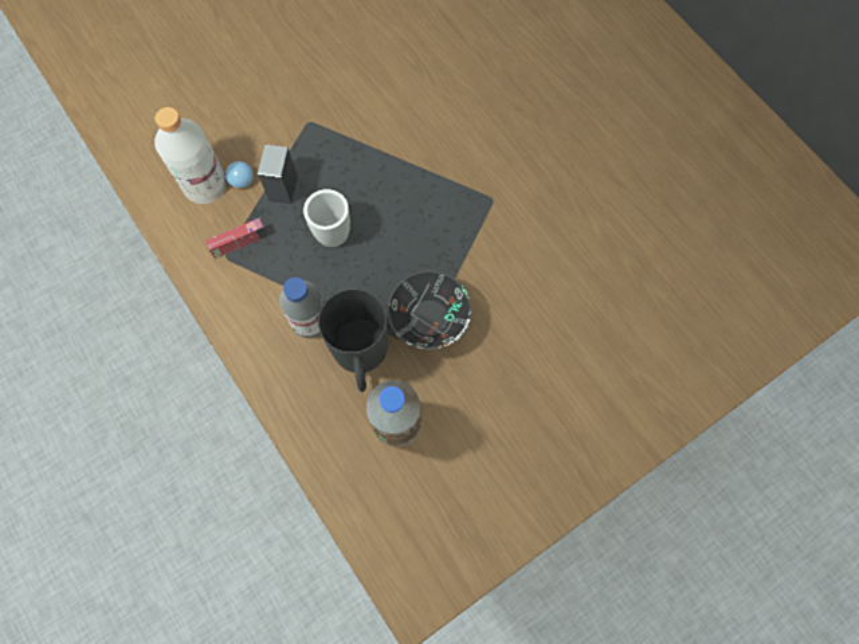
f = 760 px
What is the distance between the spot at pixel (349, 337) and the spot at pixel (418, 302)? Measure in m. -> 0.11
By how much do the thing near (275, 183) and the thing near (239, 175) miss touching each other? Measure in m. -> 0.03
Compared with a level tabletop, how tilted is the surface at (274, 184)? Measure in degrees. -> 90
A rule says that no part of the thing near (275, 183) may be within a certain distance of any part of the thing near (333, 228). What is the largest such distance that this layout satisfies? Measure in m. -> 0.05
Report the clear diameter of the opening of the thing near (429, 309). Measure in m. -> 0.11
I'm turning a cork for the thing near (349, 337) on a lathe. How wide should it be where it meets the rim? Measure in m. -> 0.09
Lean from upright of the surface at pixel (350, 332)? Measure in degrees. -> 89
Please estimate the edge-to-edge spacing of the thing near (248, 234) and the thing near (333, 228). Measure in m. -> 0.07
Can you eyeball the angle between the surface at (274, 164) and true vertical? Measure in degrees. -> 90
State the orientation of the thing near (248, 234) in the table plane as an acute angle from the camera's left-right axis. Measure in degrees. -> 26
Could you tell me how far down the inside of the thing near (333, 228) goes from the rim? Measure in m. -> 0.07
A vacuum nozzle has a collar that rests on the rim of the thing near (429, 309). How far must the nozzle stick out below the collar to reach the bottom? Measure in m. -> 0.04
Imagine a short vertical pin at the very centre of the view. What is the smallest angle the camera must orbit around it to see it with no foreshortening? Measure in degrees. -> 71
